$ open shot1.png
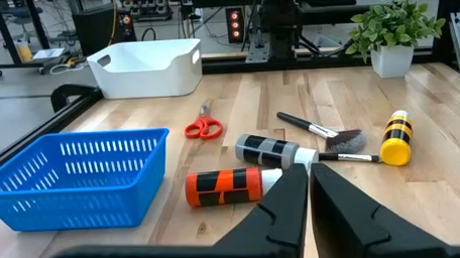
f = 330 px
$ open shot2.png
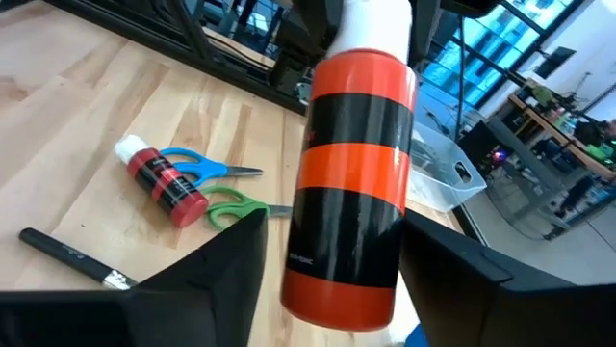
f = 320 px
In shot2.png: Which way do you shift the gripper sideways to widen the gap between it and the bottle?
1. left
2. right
2.
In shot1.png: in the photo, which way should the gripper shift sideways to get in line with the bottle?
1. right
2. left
1.
